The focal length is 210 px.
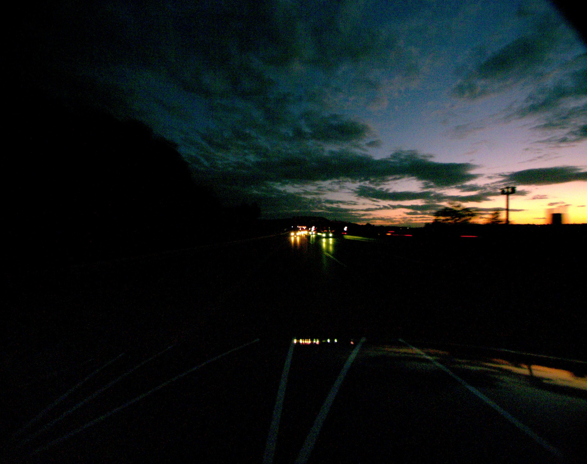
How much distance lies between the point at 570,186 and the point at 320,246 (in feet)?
59.1

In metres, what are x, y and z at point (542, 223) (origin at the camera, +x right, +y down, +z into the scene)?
(6.11, -0.27, 5.09)

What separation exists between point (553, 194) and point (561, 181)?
0.32 m

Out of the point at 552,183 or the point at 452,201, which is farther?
the point at 452,201

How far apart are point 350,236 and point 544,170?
110 feet

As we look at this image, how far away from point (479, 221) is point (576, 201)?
1113 cm

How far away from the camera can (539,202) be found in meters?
5.10

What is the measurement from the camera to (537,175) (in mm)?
5157

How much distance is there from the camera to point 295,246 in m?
22.1

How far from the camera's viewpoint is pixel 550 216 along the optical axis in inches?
193

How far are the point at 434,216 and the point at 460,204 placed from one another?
7.44m

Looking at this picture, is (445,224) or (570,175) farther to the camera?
(445,224)

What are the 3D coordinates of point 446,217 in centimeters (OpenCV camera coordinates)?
(3497, -389, 4734)

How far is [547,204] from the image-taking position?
4954 millimetres

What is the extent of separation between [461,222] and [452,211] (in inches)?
105

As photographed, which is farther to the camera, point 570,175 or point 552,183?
point 552,183

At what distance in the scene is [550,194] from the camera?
16.1ft

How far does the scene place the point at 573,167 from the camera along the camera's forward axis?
14.6ft

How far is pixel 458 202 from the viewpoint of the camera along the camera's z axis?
140 ft

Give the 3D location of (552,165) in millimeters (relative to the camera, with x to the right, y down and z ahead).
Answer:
(6025, -1606, 4812)

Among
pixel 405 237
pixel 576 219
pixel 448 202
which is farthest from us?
pixel 448 202

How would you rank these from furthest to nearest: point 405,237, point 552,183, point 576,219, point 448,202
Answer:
point 448,202
point 405,237
point 552,183
point 576,219

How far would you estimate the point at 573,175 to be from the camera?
448 centimetres
